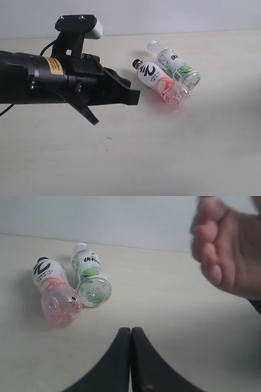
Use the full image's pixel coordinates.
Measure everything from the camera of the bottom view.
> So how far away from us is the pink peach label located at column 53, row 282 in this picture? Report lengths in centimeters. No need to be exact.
approximately 36 centimeters
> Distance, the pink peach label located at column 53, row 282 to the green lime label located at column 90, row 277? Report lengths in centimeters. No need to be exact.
approximately 7 centimeters
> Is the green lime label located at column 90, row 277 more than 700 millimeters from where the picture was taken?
no
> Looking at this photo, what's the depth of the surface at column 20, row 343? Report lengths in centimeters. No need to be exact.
approximately 34 centimeters
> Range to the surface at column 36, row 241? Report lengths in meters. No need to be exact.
approximately 0.69 meters
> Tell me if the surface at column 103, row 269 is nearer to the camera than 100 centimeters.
yes
